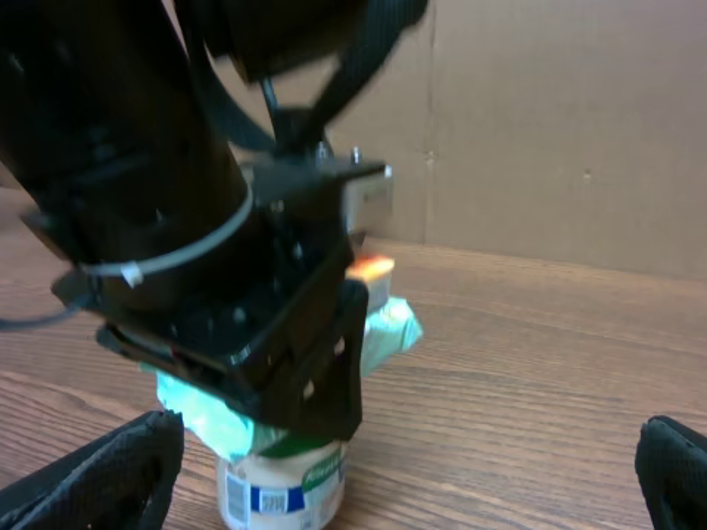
horizontal and vertical end effector correction for the barcode located at column 236, row 488 ... Left: 8.0 cm, down: 11.2 cm
forward gripper travel left to the barcode located at column 236, row 488 ... 8.2 cm
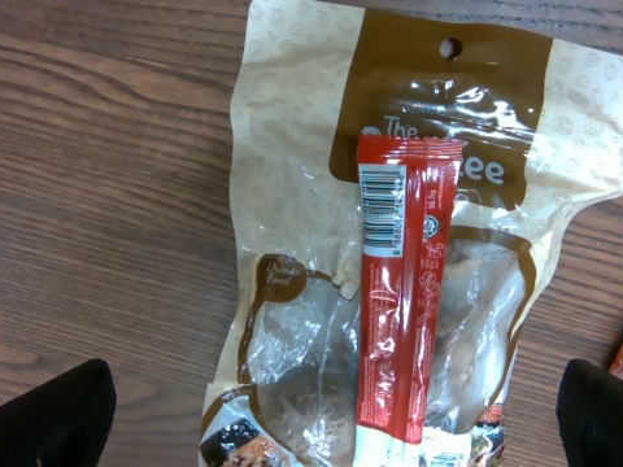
horizontal and vertical end effector correction for the thin red plastic stick packet ... Right: 2.7 cm, up: 3.1 cm
forward gripper travel left to the thin red plastic stick packet ... 6.3 cm
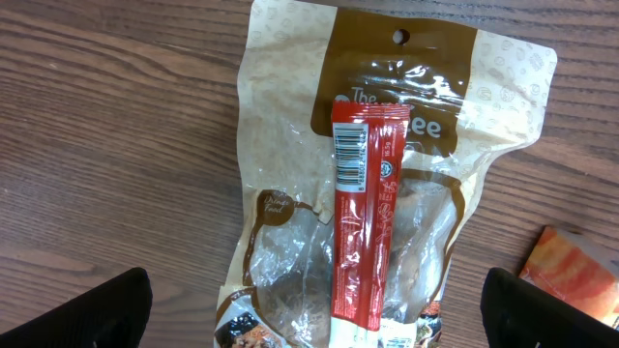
horizontal and vertical end effector correction for the thin red plastic stick packet ... Right: 2.7 cm, up: 3.1 cm
forward gripper travel left to the thin red plastic stick packet ... 6.4 cm
